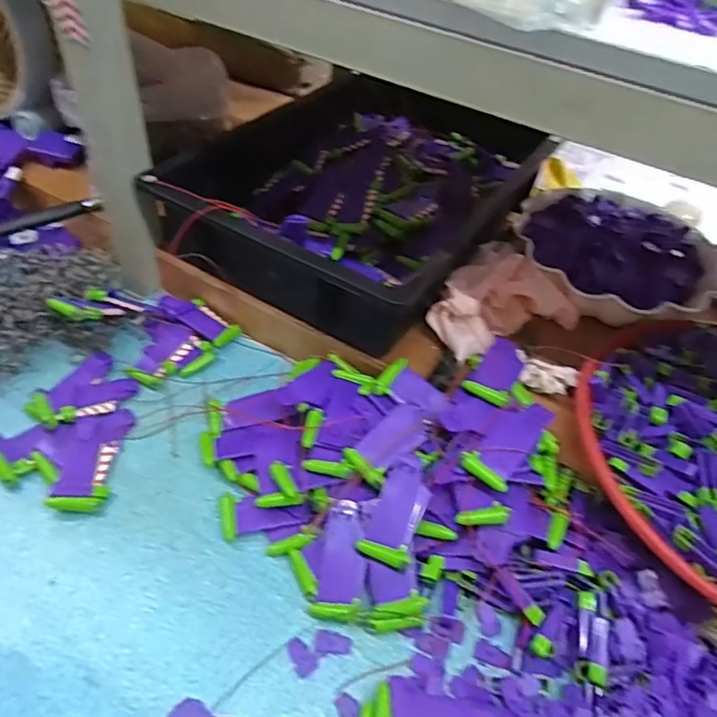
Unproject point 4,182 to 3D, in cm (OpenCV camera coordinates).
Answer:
(-43.7, -21.7, 68.8)

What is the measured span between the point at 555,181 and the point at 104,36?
56.9 centimetres

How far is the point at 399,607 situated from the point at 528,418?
0.187m

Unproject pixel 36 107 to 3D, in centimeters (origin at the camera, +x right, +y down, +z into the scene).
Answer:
(-42.3, -33.0, 73.2)

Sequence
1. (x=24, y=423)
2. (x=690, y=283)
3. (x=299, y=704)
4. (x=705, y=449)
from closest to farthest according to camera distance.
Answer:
1. (x=299, y=704)
2. (x=705, y=449)
3. (x=24, y=423)
4. (x=690, y=283)

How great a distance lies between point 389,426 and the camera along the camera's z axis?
0.491 meters

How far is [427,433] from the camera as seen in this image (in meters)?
0.486

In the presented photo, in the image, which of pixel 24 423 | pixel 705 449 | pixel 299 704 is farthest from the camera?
pixel 24 423

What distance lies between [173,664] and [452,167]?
0.598 metres

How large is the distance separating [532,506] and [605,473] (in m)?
0.064

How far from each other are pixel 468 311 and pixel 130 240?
0.378 meters

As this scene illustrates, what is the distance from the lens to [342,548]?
446mm

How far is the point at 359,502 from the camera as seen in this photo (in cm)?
46.3

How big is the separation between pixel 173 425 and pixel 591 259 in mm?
448

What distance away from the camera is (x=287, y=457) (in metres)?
0.494

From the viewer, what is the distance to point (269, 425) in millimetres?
528

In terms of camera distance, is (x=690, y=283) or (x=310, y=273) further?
(x=690, y=283)

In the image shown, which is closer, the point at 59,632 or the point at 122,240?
the point at 59,632

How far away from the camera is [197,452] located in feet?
1.681

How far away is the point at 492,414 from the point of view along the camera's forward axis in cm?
48.8

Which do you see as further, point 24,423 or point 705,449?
point 24,423

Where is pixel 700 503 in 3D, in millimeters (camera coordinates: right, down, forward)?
(262, 111, 434)

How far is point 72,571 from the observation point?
0.436 m
